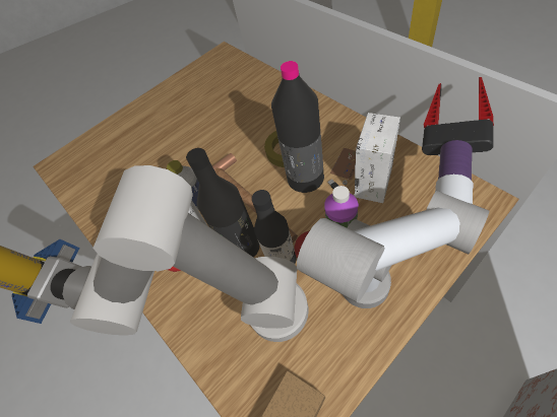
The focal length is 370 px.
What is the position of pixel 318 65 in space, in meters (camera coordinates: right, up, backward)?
(0.120, 0.428, -1.077)

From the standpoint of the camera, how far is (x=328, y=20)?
925mm

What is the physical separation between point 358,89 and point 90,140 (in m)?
0.775

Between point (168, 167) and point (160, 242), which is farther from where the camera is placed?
point (168, 167)

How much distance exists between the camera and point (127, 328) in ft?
1.668

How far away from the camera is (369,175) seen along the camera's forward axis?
73.2 cm

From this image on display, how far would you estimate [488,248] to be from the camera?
3.504 feet

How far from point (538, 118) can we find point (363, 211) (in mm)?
381

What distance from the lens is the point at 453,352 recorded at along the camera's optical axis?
4.509ft

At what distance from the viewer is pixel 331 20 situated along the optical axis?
917mm

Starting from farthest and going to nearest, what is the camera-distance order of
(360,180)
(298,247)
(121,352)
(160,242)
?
1. (121,352)
2. (360,180)
3. (298,247)
4. (160,242)

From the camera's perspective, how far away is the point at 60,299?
59.2cm

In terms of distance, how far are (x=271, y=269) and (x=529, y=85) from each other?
0.597 metres

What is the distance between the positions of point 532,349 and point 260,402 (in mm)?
1211

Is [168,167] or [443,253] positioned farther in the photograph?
[168,167]

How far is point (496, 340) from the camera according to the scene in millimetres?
1373

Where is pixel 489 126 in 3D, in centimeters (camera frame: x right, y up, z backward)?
(35.5, 13.8, -60.2)
